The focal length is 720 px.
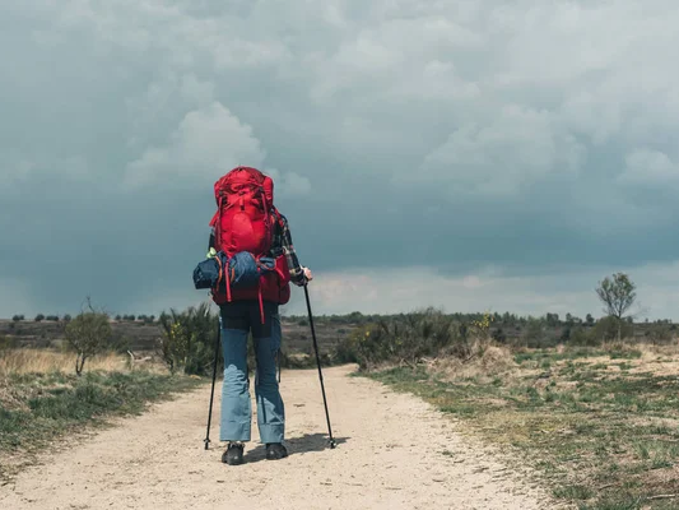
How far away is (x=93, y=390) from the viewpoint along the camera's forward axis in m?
11.7

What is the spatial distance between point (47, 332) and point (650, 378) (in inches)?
2245

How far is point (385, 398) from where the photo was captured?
521 inches

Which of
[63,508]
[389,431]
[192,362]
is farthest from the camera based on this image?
[192,362]

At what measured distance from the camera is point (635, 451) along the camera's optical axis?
19.2 ft

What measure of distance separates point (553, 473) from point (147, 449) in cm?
458

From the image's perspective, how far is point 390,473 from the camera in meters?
6.16

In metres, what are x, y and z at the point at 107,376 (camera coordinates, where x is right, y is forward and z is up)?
(-4.80, 14.83, -2.52)

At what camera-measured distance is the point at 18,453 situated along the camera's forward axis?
7567 millimetres

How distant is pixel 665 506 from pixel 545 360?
63.3 feet

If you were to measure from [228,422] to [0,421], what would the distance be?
3440 mm

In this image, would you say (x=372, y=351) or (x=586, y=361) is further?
(x=372, y=351)

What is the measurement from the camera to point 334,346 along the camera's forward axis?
48.0m

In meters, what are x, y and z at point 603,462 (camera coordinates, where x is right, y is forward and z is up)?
(2.08, 5.66, -1.63)

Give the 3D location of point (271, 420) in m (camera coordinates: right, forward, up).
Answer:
(-0.66, 7.05, -1.62)

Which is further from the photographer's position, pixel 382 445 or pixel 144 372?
pixel 144 372

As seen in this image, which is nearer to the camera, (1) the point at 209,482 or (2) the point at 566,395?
(1) the point at 209,482

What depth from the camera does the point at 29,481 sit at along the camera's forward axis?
252 inches

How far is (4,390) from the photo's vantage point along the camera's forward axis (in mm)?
10135

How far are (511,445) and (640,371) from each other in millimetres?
11033

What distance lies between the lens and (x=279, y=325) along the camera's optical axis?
7208 mm

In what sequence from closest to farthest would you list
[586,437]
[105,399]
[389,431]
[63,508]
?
1. [63,508]
2. [586,437]
3. [389,431]
4. [105,399]

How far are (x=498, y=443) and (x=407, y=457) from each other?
0.97 m
